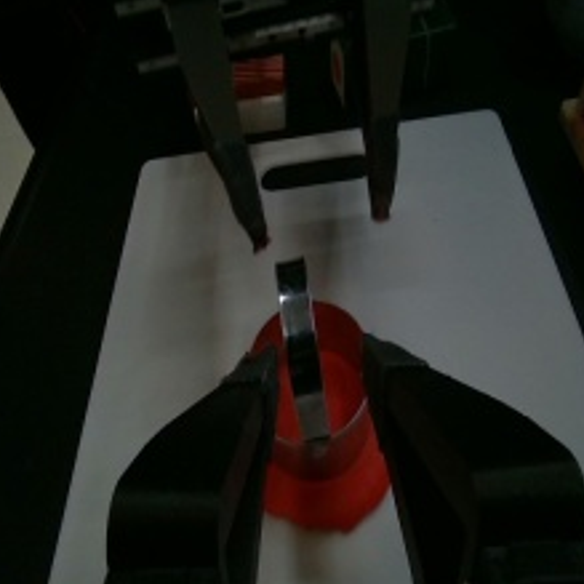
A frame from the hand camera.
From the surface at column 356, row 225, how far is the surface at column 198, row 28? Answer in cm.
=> ~16.1 centimeters
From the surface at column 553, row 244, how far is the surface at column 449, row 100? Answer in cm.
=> ~13.7 centimeters
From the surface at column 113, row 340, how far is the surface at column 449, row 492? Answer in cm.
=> ~23.9 centimeters
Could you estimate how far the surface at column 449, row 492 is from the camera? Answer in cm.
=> It's 8.0 centimeters away.
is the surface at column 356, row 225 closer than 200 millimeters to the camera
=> no
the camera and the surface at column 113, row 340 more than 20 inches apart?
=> no
